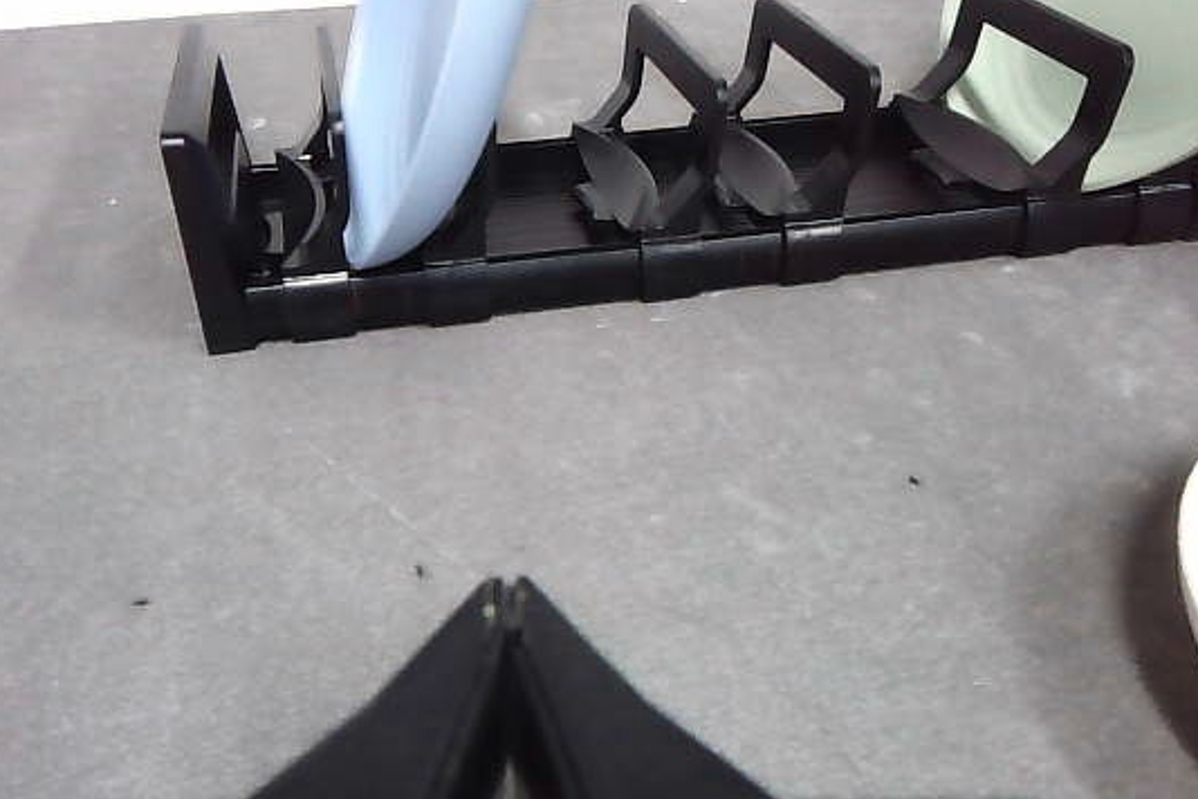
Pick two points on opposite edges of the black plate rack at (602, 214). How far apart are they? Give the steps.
Physical size ≈ 34.0 cm
Edge pixels: (173, 194), (1129, 82)
Size in the image = √((1129 − 173)² + (194 − 82)²) = 963 px
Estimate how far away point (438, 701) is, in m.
0.096
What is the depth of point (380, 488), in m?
0.303
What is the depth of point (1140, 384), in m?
0.337
